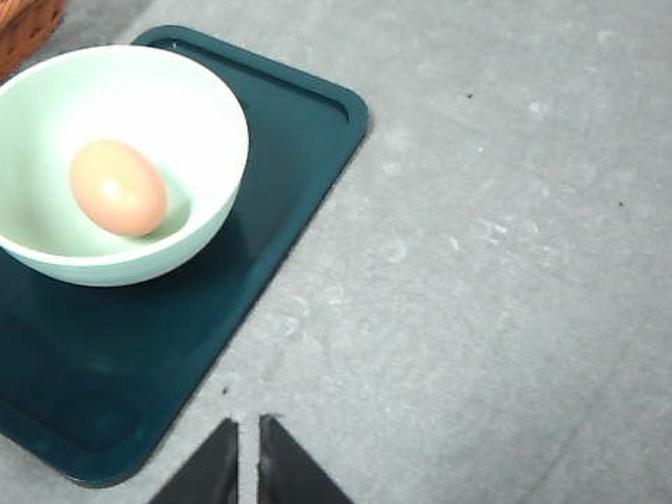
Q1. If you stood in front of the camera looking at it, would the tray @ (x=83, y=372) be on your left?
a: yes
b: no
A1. b

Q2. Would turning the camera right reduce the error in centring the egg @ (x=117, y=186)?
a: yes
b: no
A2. b

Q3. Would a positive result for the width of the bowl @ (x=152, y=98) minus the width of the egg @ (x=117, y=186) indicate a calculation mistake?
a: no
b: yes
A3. a

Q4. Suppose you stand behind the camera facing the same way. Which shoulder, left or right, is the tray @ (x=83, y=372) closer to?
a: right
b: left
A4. b

